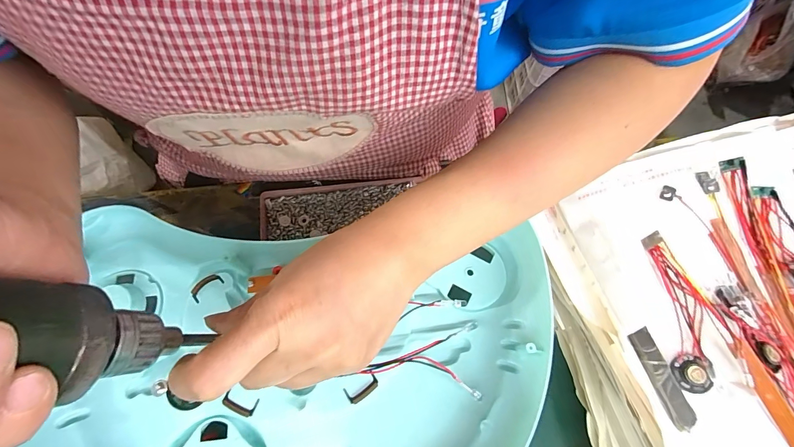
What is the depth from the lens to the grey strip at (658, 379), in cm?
26.9
